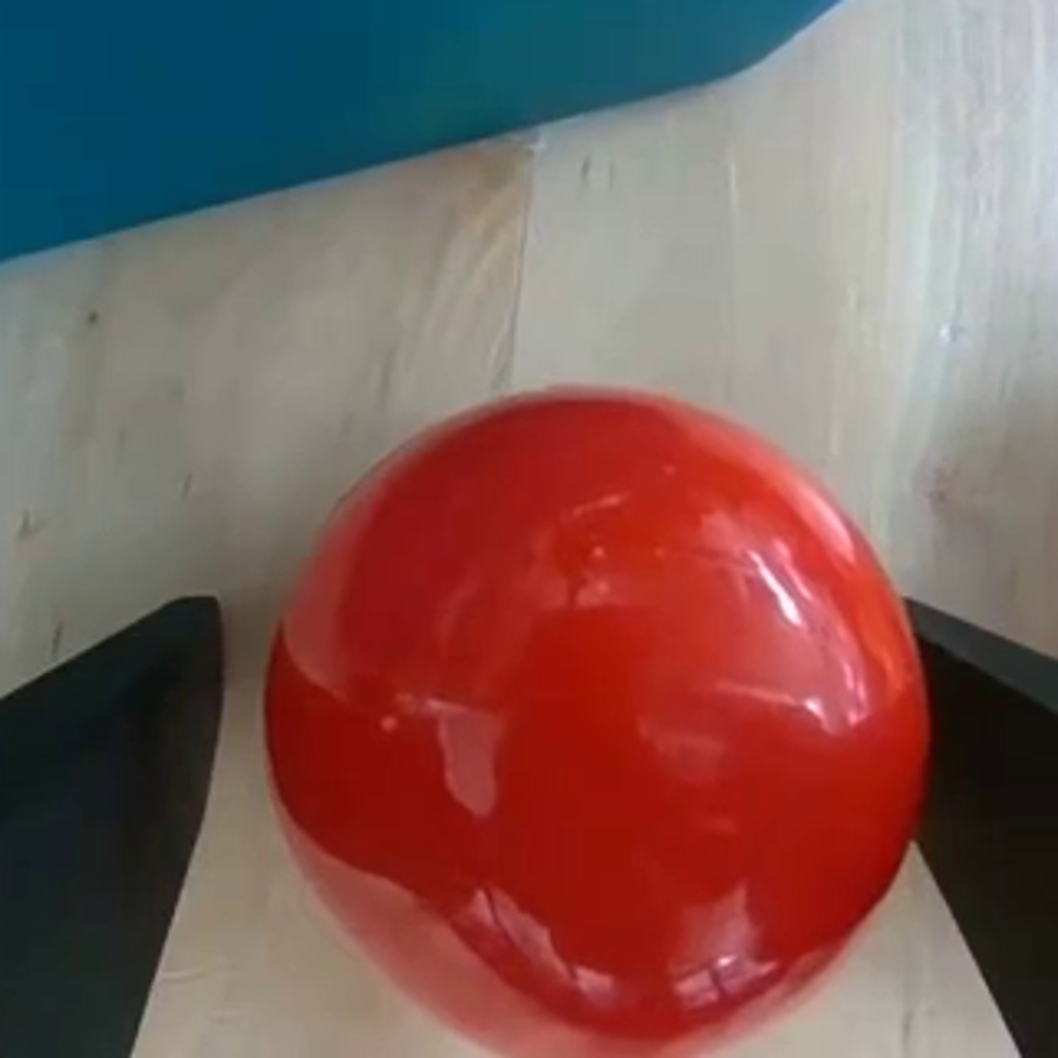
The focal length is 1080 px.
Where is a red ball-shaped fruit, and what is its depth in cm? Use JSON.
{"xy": [591, 716], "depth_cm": 7.4}
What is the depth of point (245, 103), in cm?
8.9
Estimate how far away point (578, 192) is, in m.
0.123
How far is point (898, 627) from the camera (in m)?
0.084
